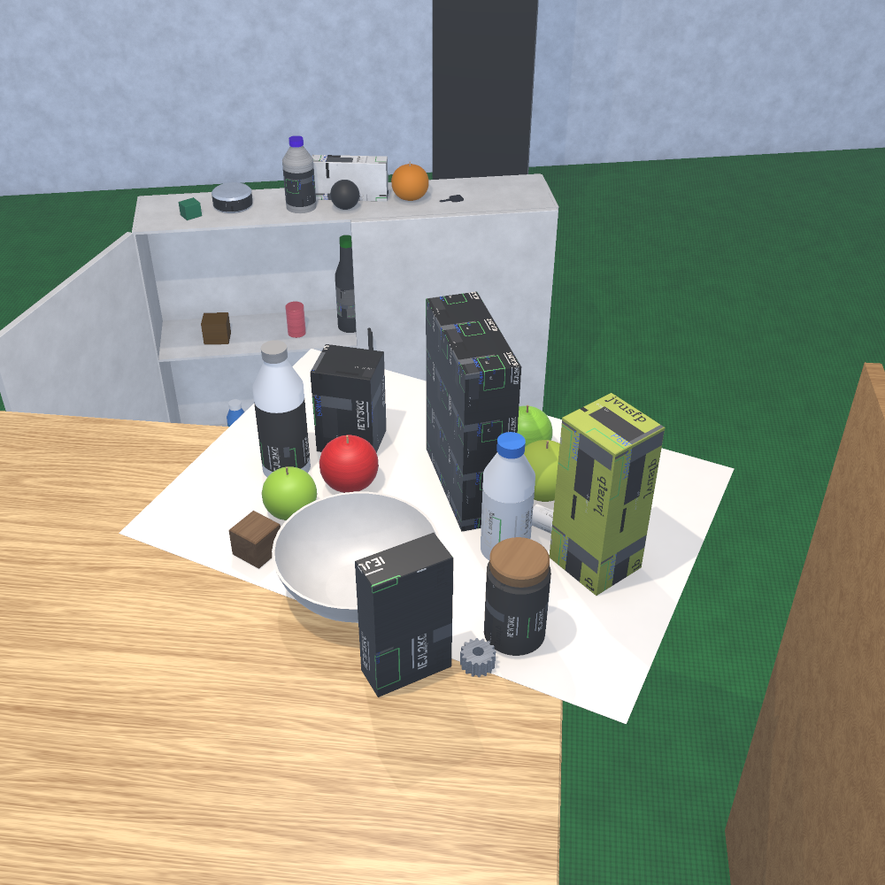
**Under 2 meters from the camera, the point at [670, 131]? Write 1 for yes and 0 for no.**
0

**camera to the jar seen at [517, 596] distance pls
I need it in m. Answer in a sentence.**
The distance between the lens and the jar seen at [517, 596] is 1.1 meters.

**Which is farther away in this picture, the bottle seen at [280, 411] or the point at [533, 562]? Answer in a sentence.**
Between the bottle seen at [280, 411] and the point at [533, 562], the greater distance from the camera belongs to the bottle seen at [280, 411].

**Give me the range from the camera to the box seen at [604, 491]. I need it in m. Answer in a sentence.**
From the look of it, the box seen at [604, 491] is 1.1 meters from the camera.

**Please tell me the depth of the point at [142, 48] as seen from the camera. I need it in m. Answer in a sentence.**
The point at [142, 48] lies at roughly 3.6 meters from the camera.

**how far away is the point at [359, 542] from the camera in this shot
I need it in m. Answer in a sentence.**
In camera coordinates, the point at [359, 542] has a depth of 1.2 meters.

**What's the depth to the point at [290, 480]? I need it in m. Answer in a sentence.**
In this image, the depth of the point at [290, 480] is roughly 1.3 meters.

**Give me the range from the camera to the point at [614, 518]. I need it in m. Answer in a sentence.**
The point at [614, 518] appears at a camera distance of 1.1 meters.

